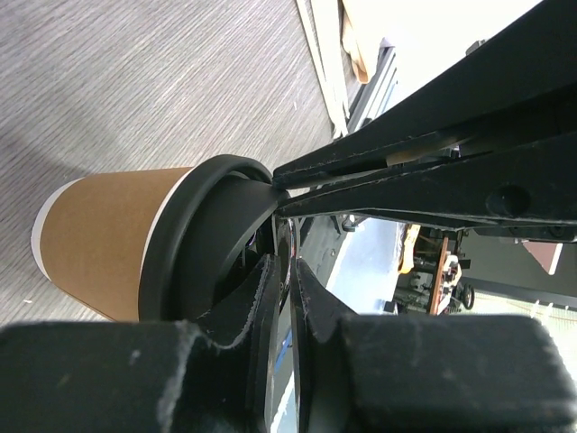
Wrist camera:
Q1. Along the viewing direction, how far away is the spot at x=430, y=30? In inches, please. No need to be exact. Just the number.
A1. 25

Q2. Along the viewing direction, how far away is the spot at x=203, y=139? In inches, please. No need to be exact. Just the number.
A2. 10

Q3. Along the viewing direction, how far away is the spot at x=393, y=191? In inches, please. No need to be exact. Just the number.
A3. 4

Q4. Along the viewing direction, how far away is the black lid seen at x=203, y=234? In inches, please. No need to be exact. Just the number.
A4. 4

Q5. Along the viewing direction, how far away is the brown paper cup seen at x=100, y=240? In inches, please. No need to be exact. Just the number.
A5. 5

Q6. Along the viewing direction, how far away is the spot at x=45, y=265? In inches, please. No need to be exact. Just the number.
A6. 6

